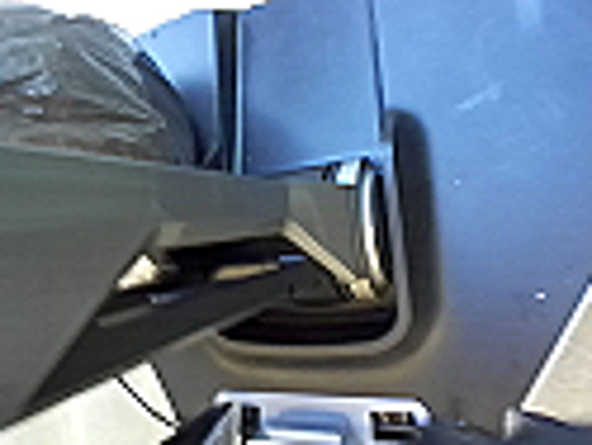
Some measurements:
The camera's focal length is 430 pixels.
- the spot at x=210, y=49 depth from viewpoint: 47.8 centimeters
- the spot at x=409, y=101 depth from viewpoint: 39.4 centimeters
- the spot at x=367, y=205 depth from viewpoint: 34.5 centimeters
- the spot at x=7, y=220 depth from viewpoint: 11.6 centimeters
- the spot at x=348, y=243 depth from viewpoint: 32.0 centimeters
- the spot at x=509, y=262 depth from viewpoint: 35.3 centimeters
